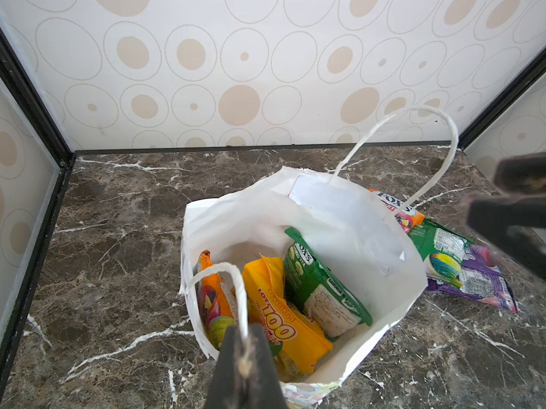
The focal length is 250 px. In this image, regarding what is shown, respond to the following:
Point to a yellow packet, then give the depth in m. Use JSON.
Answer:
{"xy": [279, 321], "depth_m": 0.306}

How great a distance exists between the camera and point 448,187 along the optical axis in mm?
737

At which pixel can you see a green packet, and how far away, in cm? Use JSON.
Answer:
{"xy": [320, 286], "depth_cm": 31.6}

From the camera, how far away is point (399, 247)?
0.881ft

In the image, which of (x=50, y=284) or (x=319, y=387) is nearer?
(x=319, y=387)

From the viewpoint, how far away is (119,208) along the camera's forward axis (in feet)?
1.595

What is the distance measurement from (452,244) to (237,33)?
0.590 m

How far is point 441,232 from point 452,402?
286 mm

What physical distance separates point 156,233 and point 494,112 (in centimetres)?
100.2

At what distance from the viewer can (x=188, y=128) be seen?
0.610 meters

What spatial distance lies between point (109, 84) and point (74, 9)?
0.423 feet

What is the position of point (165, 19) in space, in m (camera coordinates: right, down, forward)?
(-0.199, -0.318, 0.423)

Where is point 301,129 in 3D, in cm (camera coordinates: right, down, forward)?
(7.7, -20.2, 71.6)

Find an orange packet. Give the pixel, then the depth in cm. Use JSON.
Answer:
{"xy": [215, 301], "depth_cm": 30.8}

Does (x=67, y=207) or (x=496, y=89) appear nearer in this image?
(x=67, y=207)

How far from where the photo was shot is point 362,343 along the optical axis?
0.779 ft

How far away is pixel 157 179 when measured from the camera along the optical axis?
547 millimetres

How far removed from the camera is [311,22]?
0.501 meters

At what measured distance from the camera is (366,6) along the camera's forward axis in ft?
1.661

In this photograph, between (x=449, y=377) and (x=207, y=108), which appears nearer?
(x=449, y=377)
